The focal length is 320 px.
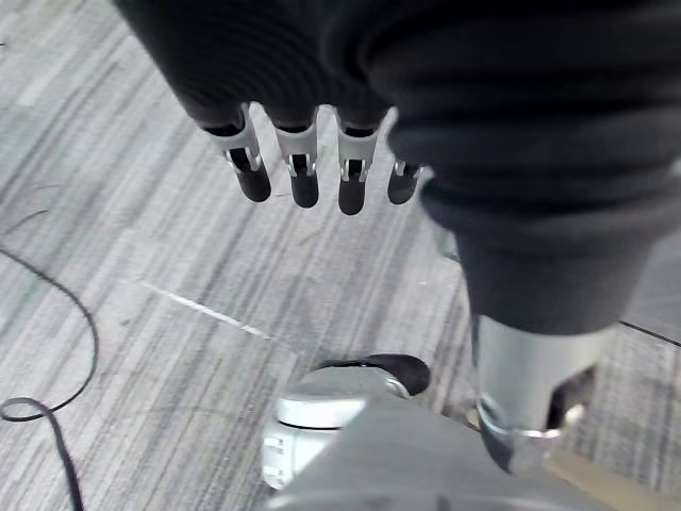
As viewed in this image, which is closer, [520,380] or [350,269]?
[520,380]

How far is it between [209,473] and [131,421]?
0.14 meters

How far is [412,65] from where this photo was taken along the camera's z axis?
0.05 metres

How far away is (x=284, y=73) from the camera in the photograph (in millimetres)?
70

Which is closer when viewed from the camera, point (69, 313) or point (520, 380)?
point (520, 380)

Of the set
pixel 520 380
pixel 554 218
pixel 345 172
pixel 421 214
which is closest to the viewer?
pixel 554 218

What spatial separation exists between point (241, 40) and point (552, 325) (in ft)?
0.26

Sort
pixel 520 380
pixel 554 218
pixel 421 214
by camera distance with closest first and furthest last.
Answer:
pixel 554 218
pixel 520 380
pixel 421 214

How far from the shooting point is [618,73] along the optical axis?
0.129 ft

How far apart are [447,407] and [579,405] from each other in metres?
0.49

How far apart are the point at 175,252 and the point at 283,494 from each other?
503mm

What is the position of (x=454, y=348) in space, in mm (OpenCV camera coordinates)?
(184, 142, 555)

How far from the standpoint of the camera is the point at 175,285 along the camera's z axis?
0.56m

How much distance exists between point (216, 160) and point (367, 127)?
56.4cm

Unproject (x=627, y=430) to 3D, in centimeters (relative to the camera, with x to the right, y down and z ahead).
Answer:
(46.1, 27.1, 52.6)

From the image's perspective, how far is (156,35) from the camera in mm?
62

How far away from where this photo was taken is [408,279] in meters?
0.58

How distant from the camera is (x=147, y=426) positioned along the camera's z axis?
19.41 inches

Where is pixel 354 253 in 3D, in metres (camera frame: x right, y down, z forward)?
(0.012, -0.023, 0.588)

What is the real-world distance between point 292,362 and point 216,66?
0.51 meters

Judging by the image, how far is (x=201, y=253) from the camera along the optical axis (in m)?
0.57

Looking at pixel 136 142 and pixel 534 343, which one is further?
pixel 136 142

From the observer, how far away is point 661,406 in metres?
0.54
